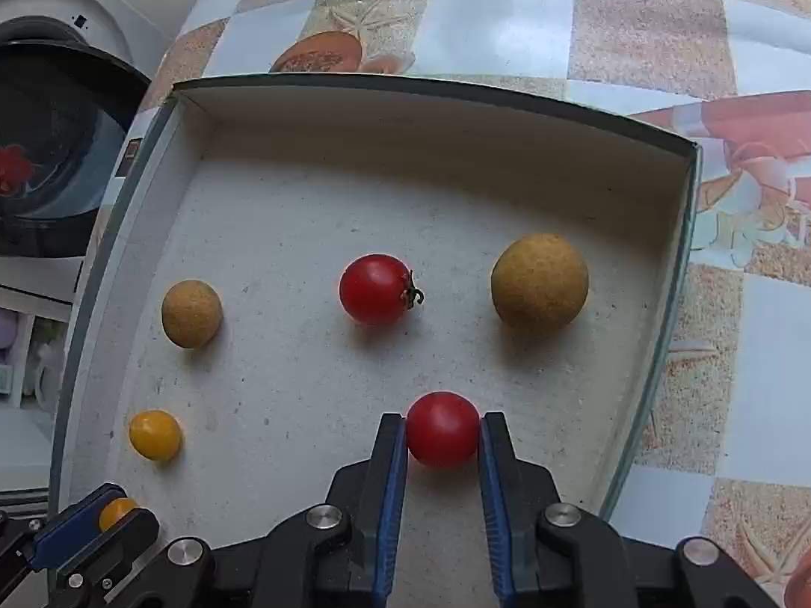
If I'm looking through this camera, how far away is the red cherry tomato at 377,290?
13.1 cm
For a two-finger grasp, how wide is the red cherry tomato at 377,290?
2.2 cm
